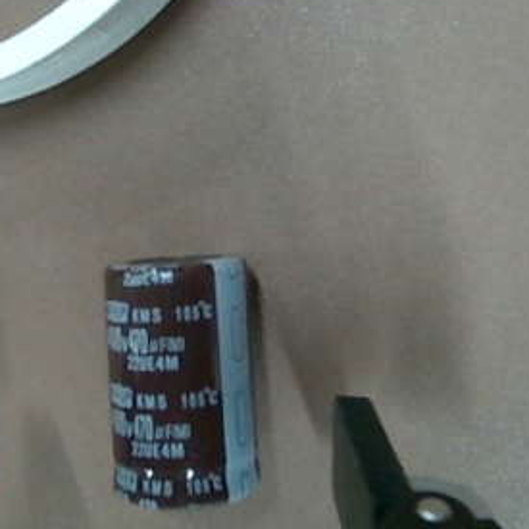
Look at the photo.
Starting your eye at the electrolytic capacitor seen at <177, 376> in the image and moving it to the curved white strip seen at <68, 25>, does your gaze move right or left? left
If you cropped rows off the bottom of the photo one at a time, which of the curved white strip seen at <68, 25> or the electrolytic capacitor seen at <177, 376> would disappear first? the electrolytic capacitor
Cropping slivers off the image's lower edge, which object is lost sooner, the curved white strip seen at <68, 25> or the electrolytic capacitor seen at <177, 376>? the electrolytic capacitor
Which direction, left or right, would you tug the curved white strip seen at <68, 25> to get it farther from the middle of the image? left
From the middle of the image, which direction, right or left, should a sideways sweep go so that it reaches the border having never met the electrolytic capacitor seen at <177, 376>? right
